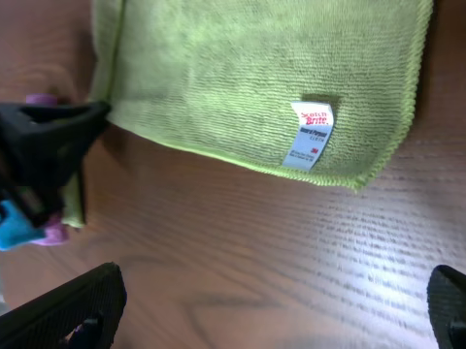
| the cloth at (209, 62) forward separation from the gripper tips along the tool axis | 14.4 cm. |
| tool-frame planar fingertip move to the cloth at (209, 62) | Left by 4.2 cm / up by 5.2 cm. |
